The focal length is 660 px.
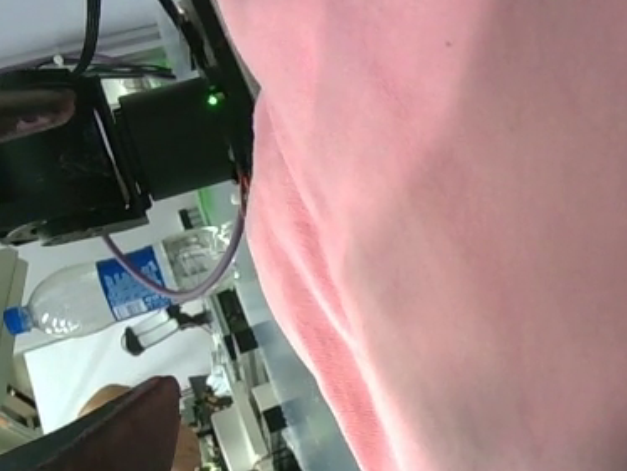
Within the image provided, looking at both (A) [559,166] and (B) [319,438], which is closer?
(A) [559,166]

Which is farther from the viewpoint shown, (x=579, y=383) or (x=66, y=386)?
(x=66, y=386)

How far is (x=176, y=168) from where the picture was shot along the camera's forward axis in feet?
1.245

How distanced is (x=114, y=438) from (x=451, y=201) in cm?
6.9

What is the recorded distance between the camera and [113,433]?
0.367 feet

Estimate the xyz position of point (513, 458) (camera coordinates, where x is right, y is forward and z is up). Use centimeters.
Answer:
(3.0, 9.5, -3.4)

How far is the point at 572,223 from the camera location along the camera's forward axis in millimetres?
82

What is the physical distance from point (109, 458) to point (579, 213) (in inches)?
3.29

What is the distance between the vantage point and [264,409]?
825 mm

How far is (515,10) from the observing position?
3.34 inches

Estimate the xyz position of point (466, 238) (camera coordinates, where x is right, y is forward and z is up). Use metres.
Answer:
(0.024, 0.103, -0.001)

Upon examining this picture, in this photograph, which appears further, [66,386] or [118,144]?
[66,386]

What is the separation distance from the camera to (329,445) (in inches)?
19.82

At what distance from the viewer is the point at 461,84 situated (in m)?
0.097

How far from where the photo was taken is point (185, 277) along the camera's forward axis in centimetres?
75.3
